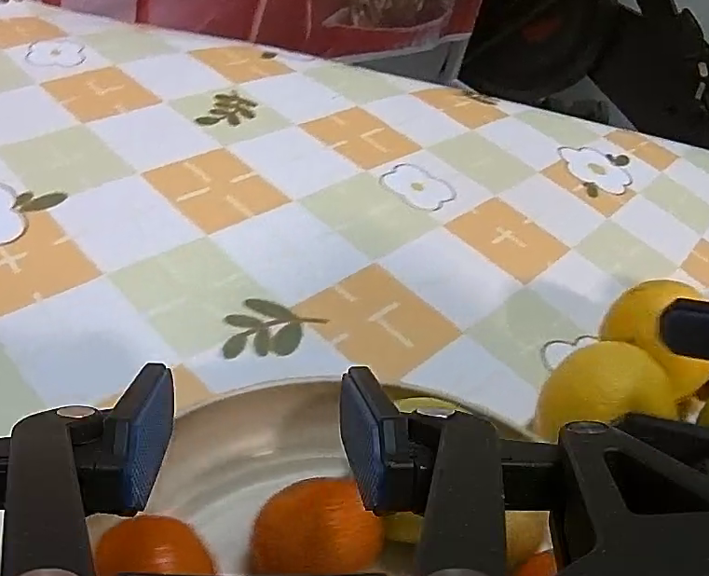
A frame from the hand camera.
From the camera's viewpoint, the closer of the checked flower-print cloth at x=173, y=183 and the exercise bike at x=660, y=60 is the checked flower-print cloth.
The surface at x=669, y=295 sits deeper in the scene than the plate at x=266, y=399, by 55 millimetres.
The surface at x=675, y=89 has a depth from the camera of 1248 millimetres.
The camera depth at the surface at x=196, y=83 is 417 millimetres.
The camera depth at the surface at x=406, y=306 is 317 millimetres.
The z-distance from the camera to the surface at x=136, y=237 is 304 millimetres.
The range from the camera to the surface at x=70, y=162 is 329 millimetres.
